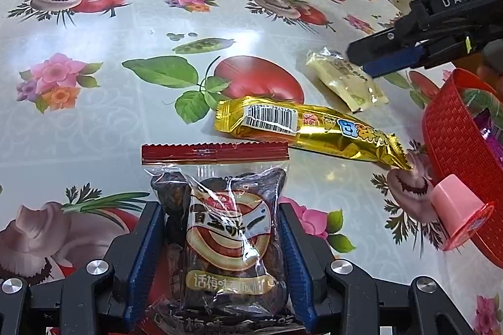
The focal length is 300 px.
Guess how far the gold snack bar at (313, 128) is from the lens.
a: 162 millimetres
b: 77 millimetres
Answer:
a
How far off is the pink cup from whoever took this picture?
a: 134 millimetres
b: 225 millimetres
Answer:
a
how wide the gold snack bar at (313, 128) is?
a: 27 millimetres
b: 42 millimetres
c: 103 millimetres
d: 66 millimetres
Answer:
a
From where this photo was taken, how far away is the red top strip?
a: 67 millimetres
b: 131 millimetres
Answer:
b
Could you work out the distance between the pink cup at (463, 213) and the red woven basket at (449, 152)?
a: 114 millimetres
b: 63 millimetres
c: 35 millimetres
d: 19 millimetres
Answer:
b
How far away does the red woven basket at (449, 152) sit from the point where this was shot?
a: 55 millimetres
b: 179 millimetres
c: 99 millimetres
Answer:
b
